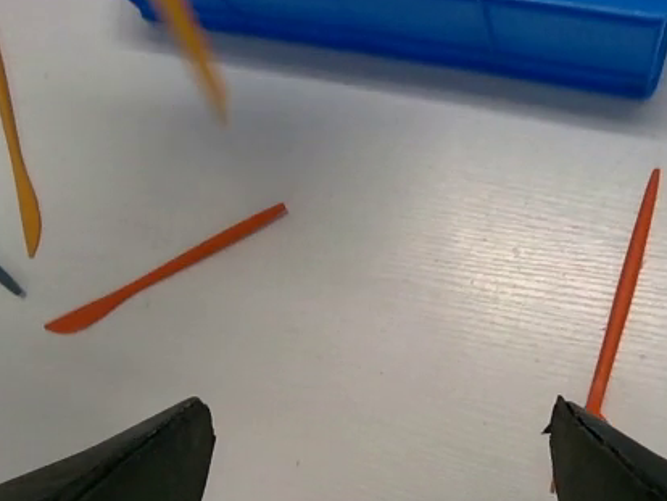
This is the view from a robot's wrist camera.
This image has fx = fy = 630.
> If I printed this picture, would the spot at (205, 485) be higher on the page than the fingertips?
no
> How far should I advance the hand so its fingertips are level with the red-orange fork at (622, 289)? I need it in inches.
approx. 5.8 inches
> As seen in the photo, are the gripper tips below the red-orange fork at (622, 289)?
yes
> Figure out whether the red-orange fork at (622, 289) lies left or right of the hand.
right
